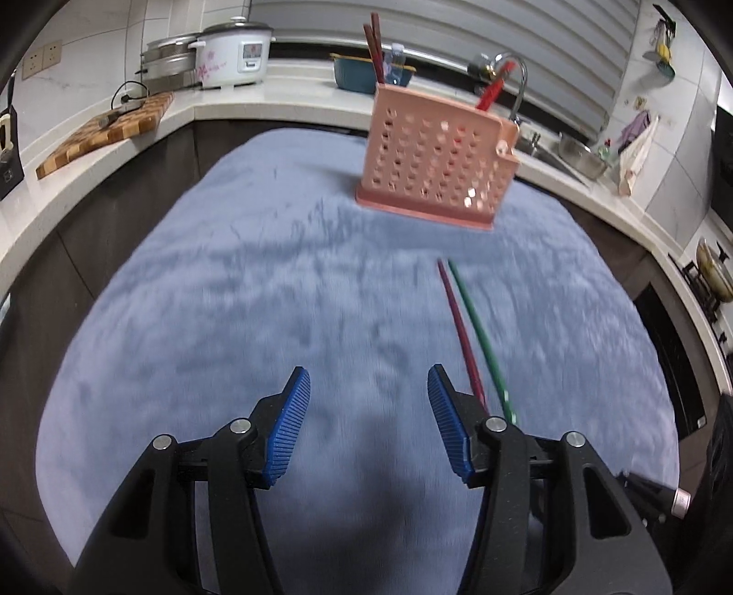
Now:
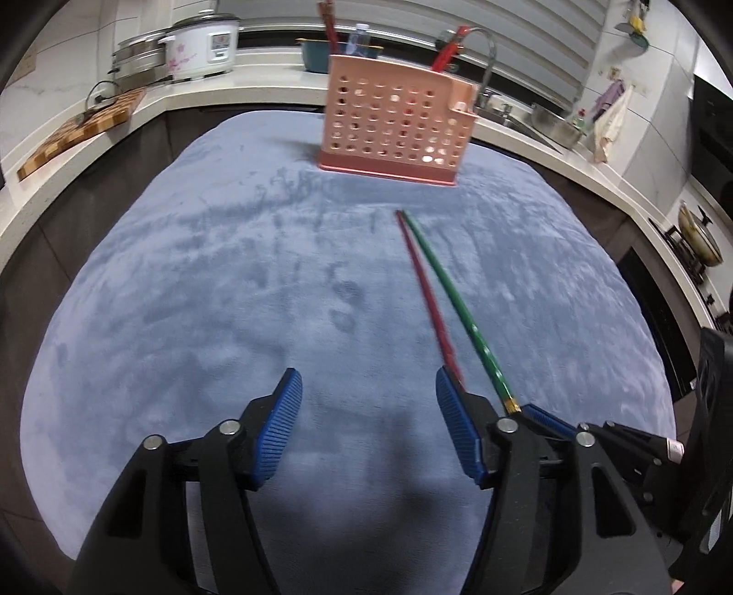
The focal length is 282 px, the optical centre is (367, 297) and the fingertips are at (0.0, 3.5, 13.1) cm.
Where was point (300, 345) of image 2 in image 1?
[347, 411]
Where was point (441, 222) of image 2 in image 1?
[481, 274]
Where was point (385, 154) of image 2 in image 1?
[427, 194]
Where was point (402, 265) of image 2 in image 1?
[444, 323]
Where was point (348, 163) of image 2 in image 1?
[387, 200]
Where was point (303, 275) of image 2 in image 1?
[348, 334]
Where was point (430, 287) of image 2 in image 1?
[470, 348]
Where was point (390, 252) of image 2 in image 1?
[432, 308]
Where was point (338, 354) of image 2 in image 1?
[383, 418]
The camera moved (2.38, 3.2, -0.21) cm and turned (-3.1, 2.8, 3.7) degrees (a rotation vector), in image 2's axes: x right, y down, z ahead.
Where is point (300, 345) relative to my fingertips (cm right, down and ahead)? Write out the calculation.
Same point in image 1: (347, 411)
Lens distortion: too large to triangulate
Depth by eye ≈ 16.6 cm
Right of the camera = (x − centre x) × depth ÷ focal length = (300 − 367) × 16.6 ÷ 282 = -3.9 cm
Down from the camera = (y − centre y) × depth ÷ focal length = (345 − 297) × 16.6 ÷ 282 = 2.8 cm
Offset = (right, down, depth) − fingertips = (-3.9, 2.8, 16.6) − (0.0, 3.5, 13.1) = (-3.9, -0.7, 3.5) cm
Is that point where the fingertips would close? no
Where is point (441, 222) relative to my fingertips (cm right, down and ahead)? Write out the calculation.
Same point in image 1: (481, 274)
Lens distortion: too large to triangulate
Depth by eye ≈ 27.5 cm
Right of the camera ≈ 7.7 cm
Down from the camera ≈ -7.6 cm
Offset = (right, down, depth) − fingertips = (7.7, -7.6, 27.5) − (0.0, 3.5, 13.1) = (7.7, -11.1, 14.4) cm
Is that point where the fingertips would close? no
